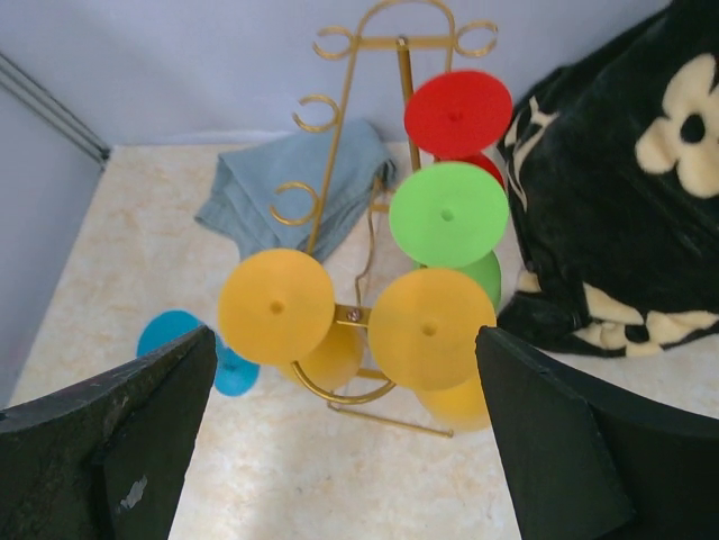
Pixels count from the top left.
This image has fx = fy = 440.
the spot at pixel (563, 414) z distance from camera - 9.0 cm
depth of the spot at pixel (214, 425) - 61.4 cm
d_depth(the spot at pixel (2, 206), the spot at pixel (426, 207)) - 44.8 cm
